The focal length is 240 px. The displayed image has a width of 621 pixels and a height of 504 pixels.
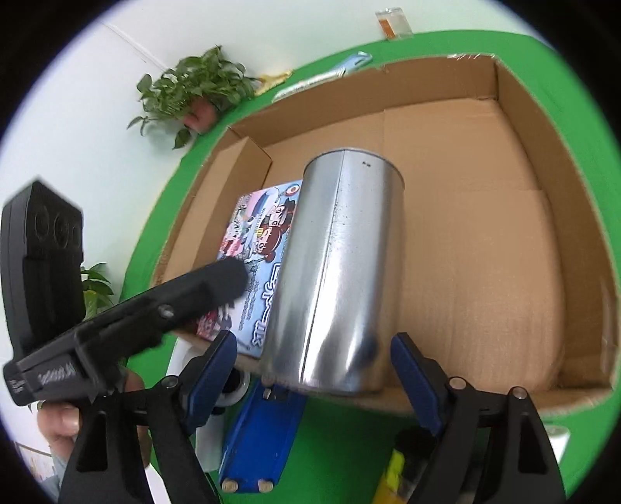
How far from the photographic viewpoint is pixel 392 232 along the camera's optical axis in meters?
0.145

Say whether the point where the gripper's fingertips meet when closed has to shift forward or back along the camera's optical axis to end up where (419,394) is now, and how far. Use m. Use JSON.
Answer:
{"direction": "back", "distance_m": 0.052}

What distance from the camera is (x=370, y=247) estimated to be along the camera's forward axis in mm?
135

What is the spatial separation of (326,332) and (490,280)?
0.138 meters

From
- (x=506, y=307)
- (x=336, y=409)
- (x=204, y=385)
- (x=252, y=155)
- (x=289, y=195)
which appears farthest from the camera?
(x=252, y=155)

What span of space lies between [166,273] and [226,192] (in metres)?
0.132

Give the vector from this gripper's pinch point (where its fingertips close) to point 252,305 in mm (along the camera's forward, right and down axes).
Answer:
(71, -52, -3)

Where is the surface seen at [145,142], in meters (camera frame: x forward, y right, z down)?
(0.654, -0.631, -0.476)

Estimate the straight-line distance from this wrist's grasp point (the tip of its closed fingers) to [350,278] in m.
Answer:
0.036

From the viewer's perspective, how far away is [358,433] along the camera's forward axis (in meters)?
0.164

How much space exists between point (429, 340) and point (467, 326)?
0.103 ft

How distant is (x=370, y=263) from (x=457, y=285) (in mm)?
89

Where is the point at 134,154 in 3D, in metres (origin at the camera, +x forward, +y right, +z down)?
(0.627, -0.653, -0.414)

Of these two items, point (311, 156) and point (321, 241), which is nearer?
point (321, 241)

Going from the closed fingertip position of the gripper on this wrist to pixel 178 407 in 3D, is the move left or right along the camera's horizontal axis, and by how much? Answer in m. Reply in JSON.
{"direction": "left", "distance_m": 0.046}

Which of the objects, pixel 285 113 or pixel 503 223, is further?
pixel 285 113

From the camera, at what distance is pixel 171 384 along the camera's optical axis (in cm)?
7.0

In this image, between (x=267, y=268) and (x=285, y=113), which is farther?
(x=285, y=113)

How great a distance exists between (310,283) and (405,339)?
0.192 feet

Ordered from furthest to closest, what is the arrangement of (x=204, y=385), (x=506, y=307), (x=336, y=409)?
(x=336, y=409), (x=506, y=307), (x=204, y=385)

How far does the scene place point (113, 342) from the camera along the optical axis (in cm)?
9.4

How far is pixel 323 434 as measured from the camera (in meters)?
0.177

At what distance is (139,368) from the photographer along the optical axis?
15.22 inches

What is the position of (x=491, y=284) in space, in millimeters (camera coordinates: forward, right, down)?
(148, 140, 14)

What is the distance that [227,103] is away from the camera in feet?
2.423

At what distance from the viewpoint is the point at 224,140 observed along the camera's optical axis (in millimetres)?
354

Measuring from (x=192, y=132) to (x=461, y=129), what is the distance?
99.3cm
